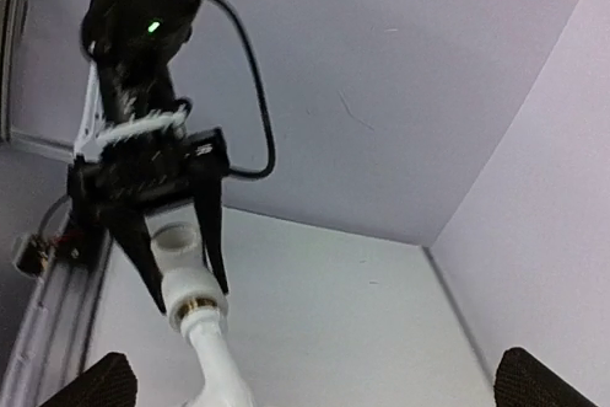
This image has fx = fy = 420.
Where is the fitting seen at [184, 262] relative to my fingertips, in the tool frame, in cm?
left: 8.1 centimetres, down: 7.3 centimetres and forward: 13.0 centimetres
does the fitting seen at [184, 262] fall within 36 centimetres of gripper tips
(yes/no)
yes
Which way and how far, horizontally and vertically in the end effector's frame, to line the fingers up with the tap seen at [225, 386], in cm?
left: 4.6 centimetres and down: 8.8 centimetres
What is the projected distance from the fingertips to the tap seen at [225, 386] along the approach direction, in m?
about 0.054 metres
